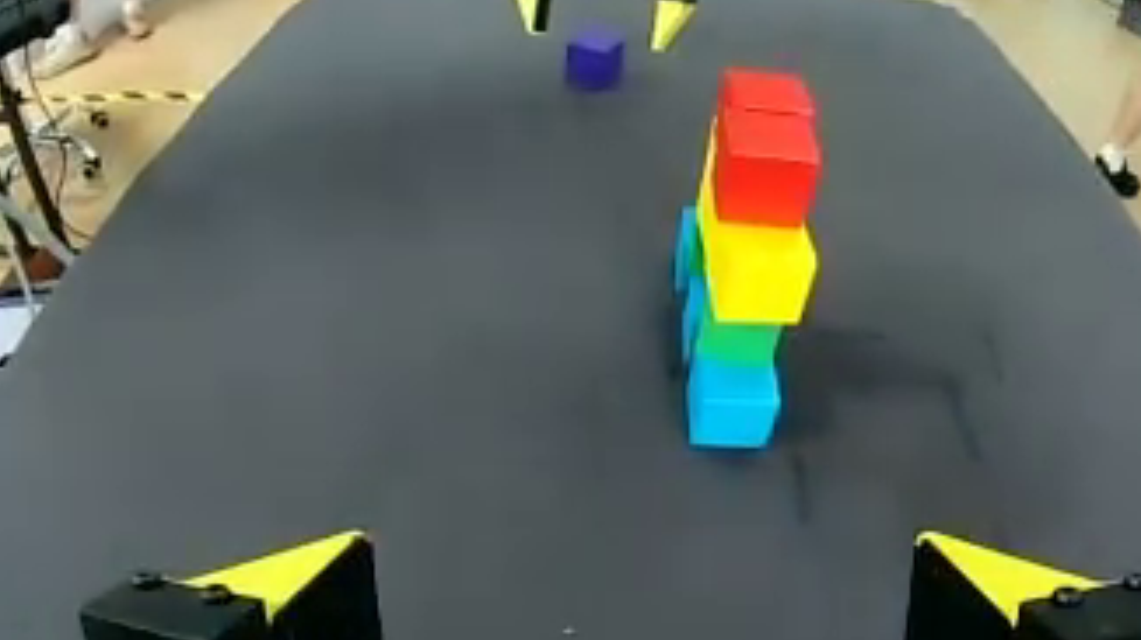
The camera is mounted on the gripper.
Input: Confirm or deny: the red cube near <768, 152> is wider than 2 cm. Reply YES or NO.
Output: YES
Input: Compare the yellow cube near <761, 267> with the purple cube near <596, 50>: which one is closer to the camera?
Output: The yellow cube
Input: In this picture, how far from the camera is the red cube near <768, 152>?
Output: 24.0 cm
